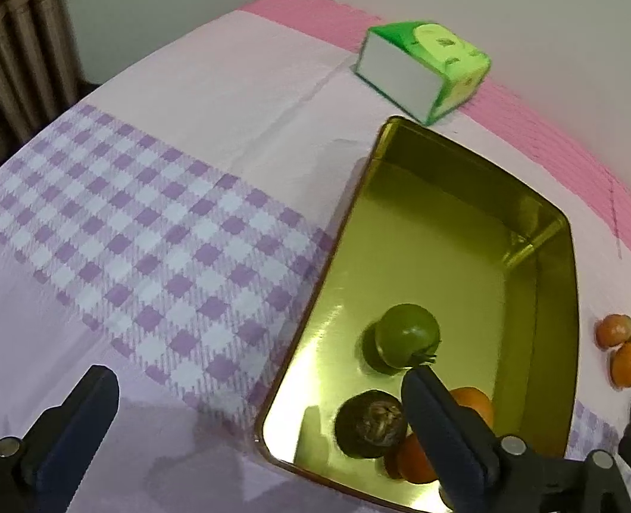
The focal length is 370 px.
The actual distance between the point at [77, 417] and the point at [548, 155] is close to 51 cm.
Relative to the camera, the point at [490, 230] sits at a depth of 29 cm.
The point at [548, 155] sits 39 cm from the camera.
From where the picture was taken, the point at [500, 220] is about 29 cm away.
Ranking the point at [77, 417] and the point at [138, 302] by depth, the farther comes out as the point at [138, 302].
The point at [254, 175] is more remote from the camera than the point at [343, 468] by 8 cm.
